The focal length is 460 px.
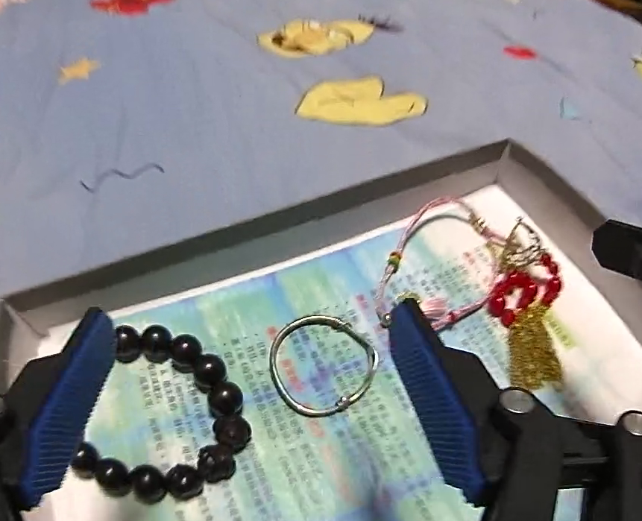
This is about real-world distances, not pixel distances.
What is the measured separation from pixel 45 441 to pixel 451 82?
15.57 inches

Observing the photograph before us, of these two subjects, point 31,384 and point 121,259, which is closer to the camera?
point 31,384

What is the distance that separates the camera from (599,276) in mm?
224

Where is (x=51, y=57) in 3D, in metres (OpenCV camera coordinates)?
(-0.288, -0.214, 0.395)

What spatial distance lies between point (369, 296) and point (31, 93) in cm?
35.7

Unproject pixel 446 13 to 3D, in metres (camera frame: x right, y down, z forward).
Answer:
(0.166, -0.298, 0.496)

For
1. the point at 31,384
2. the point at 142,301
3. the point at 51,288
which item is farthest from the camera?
the point at 142,301

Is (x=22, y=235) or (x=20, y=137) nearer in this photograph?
(x=22, y=235)

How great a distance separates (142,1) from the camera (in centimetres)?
50.2

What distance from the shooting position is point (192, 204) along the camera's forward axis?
0.857 feet

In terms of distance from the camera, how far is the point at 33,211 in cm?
24.9

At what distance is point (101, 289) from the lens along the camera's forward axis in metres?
0.196

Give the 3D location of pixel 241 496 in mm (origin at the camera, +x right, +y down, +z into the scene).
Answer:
(-27, 94, 162)

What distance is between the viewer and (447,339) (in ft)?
0.696

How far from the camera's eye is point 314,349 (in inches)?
8.15

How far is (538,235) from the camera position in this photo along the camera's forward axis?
25.4 cm

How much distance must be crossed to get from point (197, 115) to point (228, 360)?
0.664 ft

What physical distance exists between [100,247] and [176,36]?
29.5cm

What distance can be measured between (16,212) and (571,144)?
40.8cm

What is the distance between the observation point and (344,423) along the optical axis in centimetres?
18.5

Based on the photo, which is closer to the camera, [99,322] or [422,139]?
[99,322]

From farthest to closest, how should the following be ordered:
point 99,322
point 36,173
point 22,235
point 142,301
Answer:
point 36,173 → point 22,235 → point 142,301 → point 99,322

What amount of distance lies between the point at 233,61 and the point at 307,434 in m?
0.332
